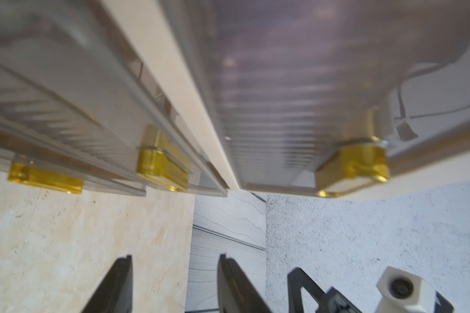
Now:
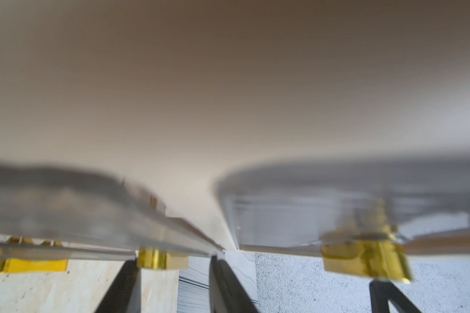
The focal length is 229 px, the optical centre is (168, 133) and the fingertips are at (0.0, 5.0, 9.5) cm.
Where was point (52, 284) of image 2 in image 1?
[81, 209]
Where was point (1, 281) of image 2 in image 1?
[41, 198]
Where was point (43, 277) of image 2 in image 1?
[73, 202]
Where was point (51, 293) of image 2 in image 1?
[80, 216]
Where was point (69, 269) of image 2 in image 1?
[95, 199]
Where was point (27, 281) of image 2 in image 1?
[61, 203]
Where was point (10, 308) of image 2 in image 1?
[49, 221]
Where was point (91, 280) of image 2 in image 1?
[114, 212]
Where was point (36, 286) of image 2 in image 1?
[68, 208]
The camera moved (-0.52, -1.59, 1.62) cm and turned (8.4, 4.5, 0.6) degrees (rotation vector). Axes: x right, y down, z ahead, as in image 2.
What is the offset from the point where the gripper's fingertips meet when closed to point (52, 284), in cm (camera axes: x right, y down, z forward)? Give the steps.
In image 1: (81, 209)
Lens distortion: small, but non-square pixels can throw off triangulation
Estimated depth ~ 20.6 cm
Right of the camera ~ -10.5 cm
Down from the camera ~ 12.7 cm
From the fingertips = (right, down, depth) - fingertips = (-10.5, 12.7, 20.6) - (0.0, 5.0, 9.5) = (-10.5, 7.7, 11.1) cm
Would closing now pinch that exact spot? no
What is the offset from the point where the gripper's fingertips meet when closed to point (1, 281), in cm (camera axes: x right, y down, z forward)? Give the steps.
In image 1: (41, 198)
Lens distortion: small, but non-square pixels can throw off triangulation
Estimated depth ~ 16.1 cm
Right of the camera ~ -11.8 cm
Down from the camera ~ 9.7 cm
From the fingertips = (right, down, depth) - fingertips = (-11.8, 9.7, 16.1) - (0.0, 5.0, 9.5) = (-11.8, 4.7, 6.6) cm
Would closing now pinch that exact spot? no
